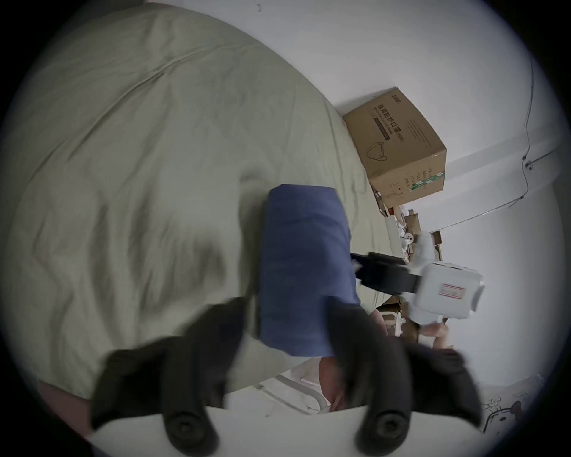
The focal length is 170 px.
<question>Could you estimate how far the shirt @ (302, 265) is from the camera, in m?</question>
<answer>roughly 0.144m</answer>
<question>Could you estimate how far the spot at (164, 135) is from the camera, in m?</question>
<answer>roughly 0.131m</answer>
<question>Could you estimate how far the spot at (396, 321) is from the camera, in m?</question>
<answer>roughly 0.789m</answer>
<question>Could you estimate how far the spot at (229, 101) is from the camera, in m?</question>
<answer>roughly 0.215m</answer>
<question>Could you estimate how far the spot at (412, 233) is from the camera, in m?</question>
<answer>roughly 1.451m</answer>
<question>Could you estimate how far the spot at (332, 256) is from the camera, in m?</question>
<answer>roughly 0.151m</answer>
